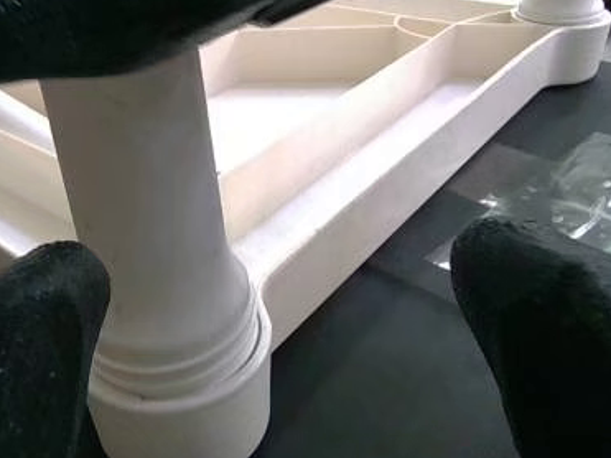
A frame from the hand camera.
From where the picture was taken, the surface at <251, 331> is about 18.4 cm away.
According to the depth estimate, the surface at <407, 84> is 39.9 cm from the camera.
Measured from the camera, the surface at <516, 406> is 8.4 cm away.
